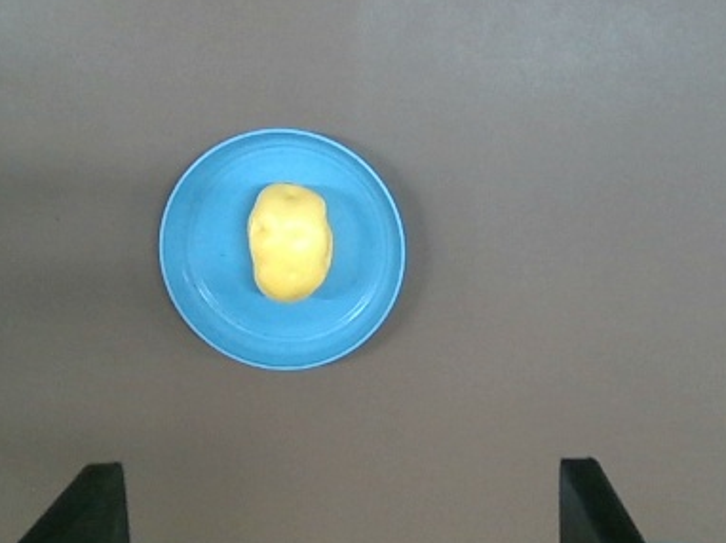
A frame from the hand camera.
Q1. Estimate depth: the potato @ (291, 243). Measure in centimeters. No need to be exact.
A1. 56

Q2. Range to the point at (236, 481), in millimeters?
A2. 669

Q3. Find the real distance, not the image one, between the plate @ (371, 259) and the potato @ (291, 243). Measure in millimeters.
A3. 77

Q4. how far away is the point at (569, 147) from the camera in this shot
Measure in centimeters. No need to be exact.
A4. 58

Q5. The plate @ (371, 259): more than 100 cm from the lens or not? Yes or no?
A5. No.

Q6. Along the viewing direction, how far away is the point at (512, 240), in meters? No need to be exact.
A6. 0.60

